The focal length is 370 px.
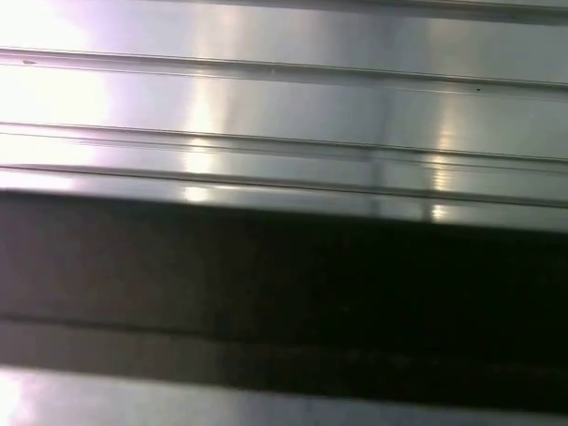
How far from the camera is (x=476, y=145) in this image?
0.672ft

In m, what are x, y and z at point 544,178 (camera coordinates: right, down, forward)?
(0.147, -0.020, 0.205)

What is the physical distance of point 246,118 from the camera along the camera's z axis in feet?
0.687

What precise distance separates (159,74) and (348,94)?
0.106 meters

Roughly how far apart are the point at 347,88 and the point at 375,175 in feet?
0.168

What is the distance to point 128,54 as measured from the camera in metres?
0.200

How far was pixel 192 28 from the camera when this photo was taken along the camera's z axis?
0.198 m

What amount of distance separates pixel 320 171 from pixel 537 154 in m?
0.122

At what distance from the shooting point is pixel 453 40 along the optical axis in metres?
0.198

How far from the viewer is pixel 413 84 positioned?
8.00 inches

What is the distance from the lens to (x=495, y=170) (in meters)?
0.206

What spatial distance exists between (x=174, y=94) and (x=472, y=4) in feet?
0.554

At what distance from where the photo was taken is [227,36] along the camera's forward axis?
0.199m

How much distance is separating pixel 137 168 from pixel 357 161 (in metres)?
0.127

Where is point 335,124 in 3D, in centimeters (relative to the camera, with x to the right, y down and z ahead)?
(2.9, -5.0, 20.8)

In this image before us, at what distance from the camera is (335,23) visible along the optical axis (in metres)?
0.198

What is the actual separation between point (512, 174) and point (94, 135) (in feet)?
0.788

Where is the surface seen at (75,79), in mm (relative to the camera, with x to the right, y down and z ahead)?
(-117, -75, 208)
